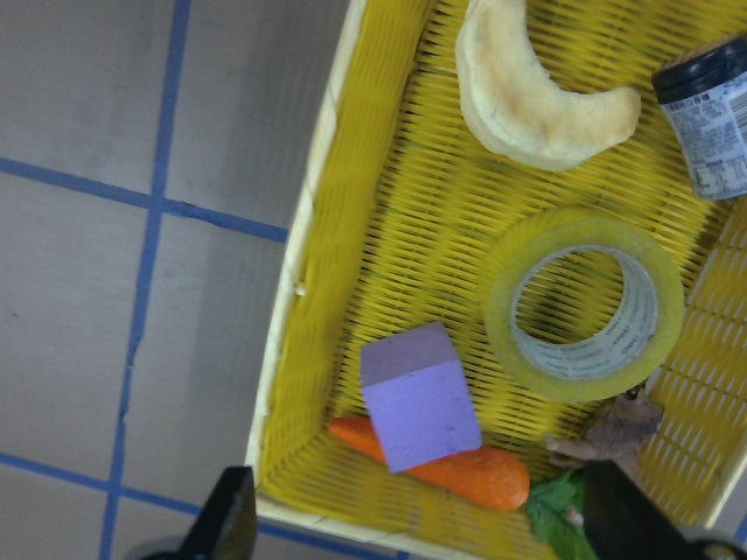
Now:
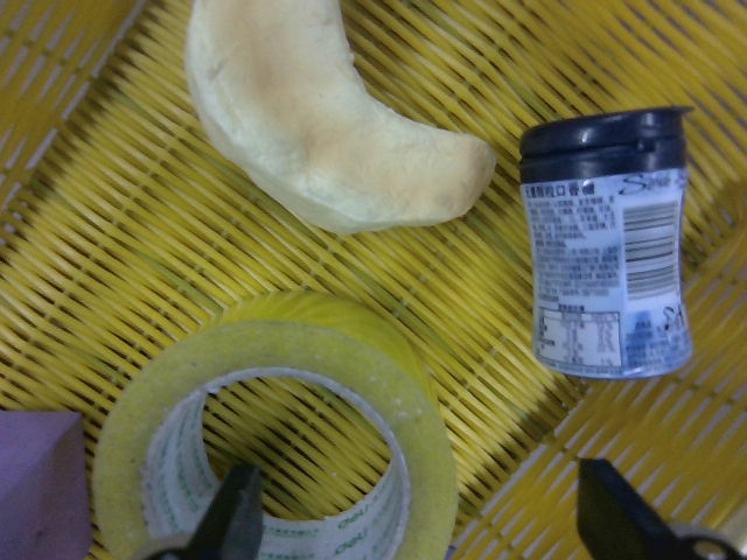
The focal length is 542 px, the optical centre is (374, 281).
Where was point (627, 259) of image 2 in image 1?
[738, 126]
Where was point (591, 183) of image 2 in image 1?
[706, 94]
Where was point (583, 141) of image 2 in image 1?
[694, 73]
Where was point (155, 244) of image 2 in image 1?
[451, 215]
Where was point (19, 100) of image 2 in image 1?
[370, 165]
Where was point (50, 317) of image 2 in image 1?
[407, 275]
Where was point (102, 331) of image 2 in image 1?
[435, 274]
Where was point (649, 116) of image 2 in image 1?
[729, 47]
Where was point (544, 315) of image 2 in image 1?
[698, 172]
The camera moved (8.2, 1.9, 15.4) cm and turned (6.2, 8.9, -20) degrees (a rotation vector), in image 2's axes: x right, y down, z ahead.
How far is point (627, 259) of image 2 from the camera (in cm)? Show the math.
Same point in image 1: (738, 126)
Lens distortion: small
Corrected for the turn = (738, 126) rotated by (-6.2, -8.9, 20) degrees = (642, 303)
Disparity in y = 303 - 259 = 44 px
Pixels from centre = 303 - 281 = 22 px
Depth = (focal length * move down - pixels from centre * move ahead) / disparity = (542 * 1.9 - 22 * 15.4) / 44 = (1029.8 - 338.8) / 44 = 691 / 44 = 15.7 cm
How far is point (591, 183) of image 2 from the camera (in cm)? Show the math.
Same point in image 1: (706, 94)
Lens distortion: small
Corrected for the turn = (706, 94) rotated by (-6.2, -8.9, 20) degrees = (625, 266)
Disparity in y = 266 - 183 = 83 px
Pixels from centre = 266 - 281 = -15 px
Depth = (focal length * move down - pixels from centre * move ahead) / disparity = (542 * 1.9 - (-15) * 15.4) / 83 = (1029.8 - (-231)) / 83 = 1260.8 / 83 = 15.2 cm
